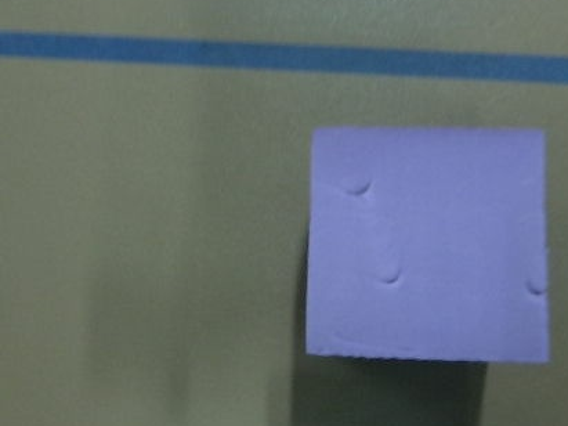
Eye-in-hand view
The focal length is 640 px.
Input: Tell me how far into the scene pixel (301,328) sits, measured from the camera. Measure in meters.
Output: ~0.248 meters
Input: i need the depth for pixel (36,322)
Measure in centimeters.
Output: ~25.7 centimeters
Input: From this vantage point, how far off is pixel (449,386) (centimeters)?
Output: ~24.1 centimeters
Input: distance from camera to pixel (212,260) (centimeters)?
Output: ~25.5 centimeters
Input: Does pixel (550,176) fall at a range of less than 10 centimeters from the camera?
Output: no
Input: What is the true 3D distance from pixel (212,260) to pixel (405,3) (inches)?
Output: ~5.2 inches
